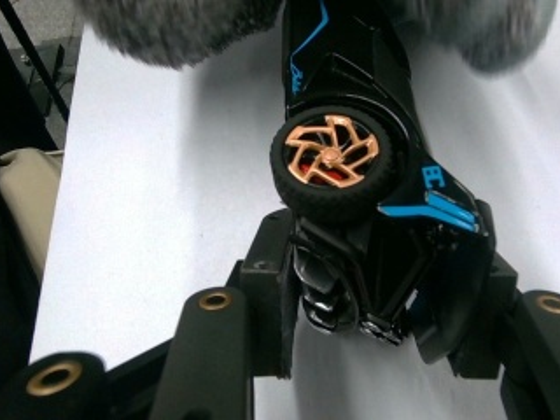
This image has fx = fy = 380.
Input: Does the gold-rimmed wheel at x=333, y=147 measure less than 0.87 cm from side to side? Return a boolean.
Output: false
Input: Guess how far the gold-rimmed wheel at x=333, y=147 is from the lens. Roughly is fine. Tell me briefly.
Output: Close to 6 cm.
